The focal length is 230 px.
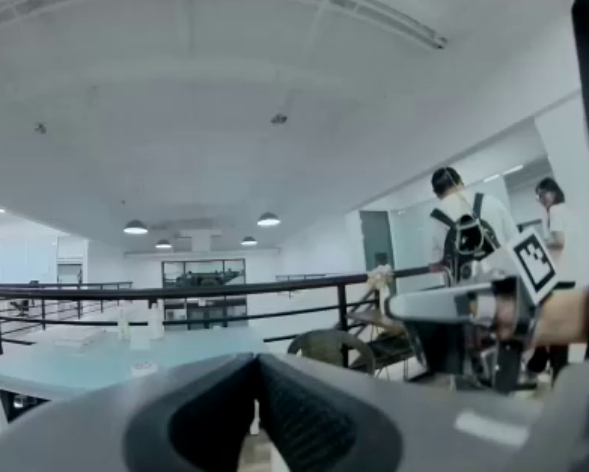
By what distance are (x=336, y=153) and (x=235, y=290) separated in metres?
3.83

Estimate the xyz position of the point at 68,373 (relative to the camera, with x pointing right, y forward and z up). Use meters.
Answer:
(-0.764, 0.472, -0.490)

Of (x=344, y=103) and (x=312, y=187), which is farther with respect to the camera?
(x=312, y=187)

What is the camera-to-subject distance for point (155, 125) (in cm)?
303.8

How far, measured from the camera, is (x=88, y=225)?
13.124 ft

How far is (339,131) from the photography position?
155.98 inches

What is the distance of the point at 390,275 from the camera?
1.55 m

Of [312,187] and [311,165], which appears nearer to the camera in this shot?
[311,165]

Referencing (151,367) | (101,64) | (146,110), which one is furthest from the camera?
(146,110)

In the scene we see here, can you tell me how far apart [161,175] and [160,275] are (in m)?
3.84

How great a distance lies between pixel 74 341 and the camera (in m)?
0.72

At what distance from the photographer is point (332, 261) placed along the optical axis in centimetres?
565.5

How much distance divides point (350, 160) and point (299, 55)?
2.16 m

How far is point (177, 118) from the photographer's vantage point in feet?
9.87

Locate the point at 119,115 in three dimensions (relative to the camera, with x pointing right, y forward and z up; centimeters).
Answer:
(-255.7, 257.5, 189.2)

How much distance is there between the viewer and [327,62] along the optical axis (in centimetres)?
253.7

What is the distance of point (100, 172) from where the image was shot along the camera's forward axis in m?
3.73

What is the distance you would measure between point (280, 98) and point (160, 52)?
1712mm

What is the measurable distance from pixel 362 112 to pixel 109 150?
452.6 cm

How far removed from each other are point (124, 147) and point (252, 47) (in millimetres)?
2900

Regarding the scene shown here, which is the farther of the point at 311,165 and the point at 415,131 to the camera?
the point at 311,165

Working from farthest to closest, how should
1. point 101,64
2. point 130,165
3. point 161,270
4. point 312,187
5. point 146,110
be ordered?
point 161,270 > point 312,187 > point 130,165 > point 146,110 > point 101,64

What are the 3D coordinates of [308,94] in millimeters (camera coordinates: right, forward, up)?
(255, 3044, 2049)
